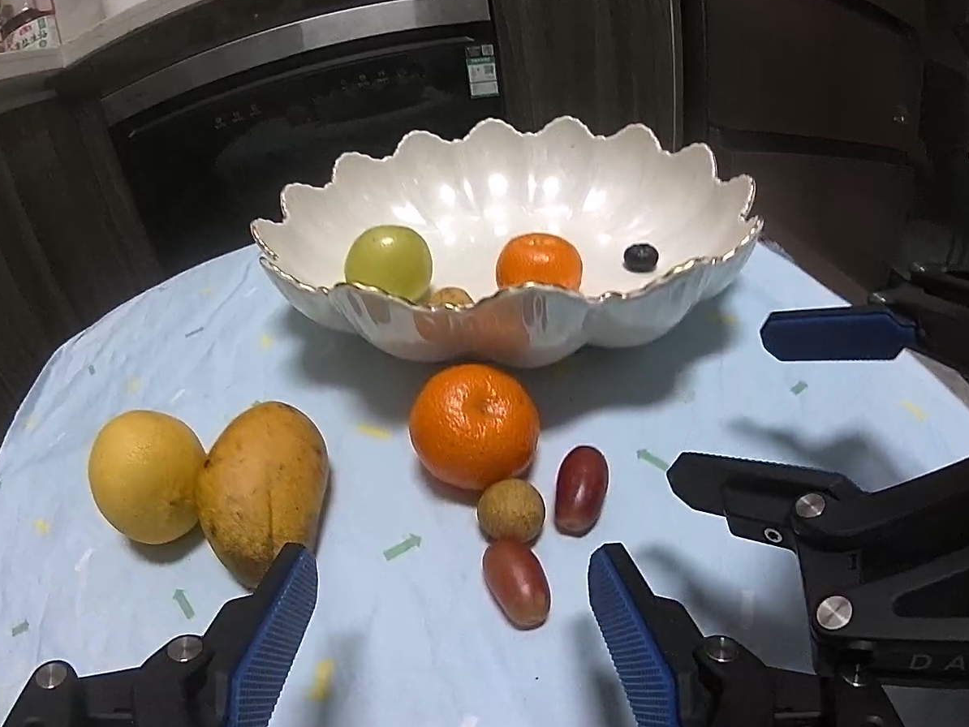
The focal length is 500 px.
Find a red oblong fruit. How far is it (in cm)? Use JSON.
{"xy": [514, 572], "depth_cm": 14.7}
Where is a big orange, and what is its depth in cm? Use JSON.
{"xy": [473, 422], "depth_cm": 16.9}
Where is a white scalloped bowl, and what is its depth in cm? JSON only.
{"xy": [487, 187], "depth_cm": 35.7}
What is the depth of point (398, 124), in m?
0.638
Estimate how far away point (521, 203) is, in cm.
35.3
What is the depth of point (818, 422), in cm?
17.8
